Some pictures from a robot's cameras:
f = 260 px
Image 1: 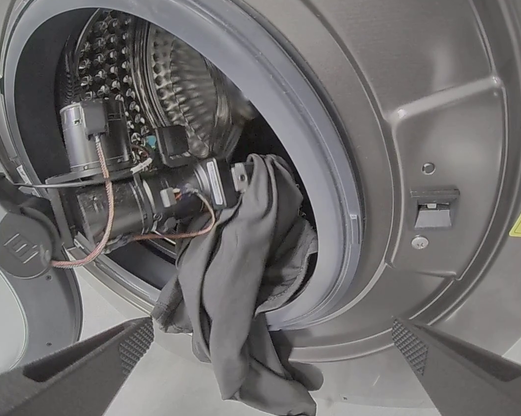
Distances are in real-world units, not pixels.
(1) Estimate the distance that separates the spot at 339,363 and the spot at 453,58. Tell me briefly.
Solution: Estimated: 28.7 cm.
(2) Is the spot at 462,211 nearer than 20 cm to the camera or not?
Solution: Yes
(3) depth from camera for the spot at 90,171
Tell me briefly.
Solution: Estimated at 16.7 cm.
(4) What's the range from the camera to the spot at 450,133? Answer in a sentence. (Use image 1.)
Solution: That's 7.8 cm.
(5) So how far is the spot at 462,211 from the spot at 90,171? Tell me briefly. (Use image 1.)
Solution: Around 22.8 cm.
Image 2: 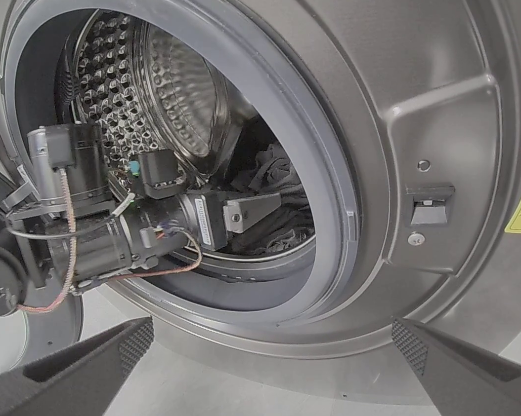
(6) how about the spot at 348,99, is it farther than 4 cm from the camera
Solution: Yes
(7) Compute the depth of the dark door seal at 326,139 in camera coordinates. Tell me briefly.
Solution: Approximately 9.8 cm.
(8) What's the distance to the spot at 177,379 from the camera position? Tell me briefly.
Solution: About 52.7 cm.
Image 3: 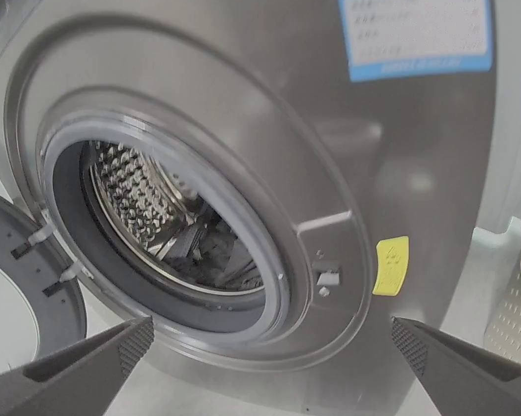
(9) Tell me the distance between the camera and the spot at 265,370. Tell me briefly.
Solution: About 34.2 cm.
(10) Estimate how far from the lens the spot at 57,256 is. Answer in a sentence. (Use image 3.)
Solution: The depth is 33.2 cm.
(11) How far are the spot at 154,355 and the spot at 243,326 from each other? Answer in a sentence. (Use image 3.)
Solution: It comes to 36.0 cm.
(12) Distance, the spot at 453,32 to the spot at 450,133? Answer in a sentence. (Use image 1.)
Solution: My estimate is 3.6 cm.
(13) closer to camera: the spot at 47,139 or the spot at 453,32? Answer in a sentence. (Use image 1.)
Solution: The nearer one is the spot at 453,32.
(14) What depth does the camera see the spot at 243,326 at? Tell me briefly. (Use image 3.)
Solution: About 32.1 cm from the camera.
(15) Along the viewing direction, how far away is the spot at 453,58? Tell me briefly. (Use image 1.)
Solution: 6.1 cm from the camera.
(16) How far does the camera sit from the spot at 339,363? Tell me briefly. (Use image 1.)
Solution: Depth: 24.8 cm.
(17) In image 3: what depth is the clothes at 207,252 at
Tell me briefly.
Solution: 50.4 cm.
